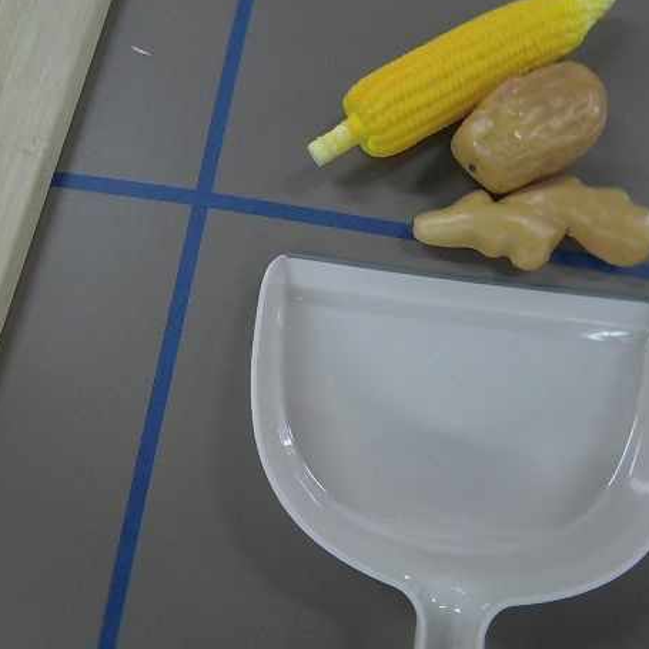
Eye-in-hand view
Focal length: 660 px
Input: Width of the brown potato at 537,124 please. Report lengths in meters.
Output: 0.058 m
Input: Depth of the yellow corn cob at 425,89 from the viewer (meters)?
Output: 0.364 m
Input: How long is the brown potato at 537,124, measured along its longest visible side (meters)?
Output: 0.085 m
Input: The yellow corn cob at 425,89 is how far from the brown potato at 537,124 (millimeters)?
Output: 63 mm
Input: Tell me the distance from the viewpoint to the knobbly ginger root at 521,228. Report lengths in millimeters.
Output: 367 mm
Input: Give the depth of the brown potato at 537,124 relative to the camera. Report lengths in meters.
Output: 0.354 m
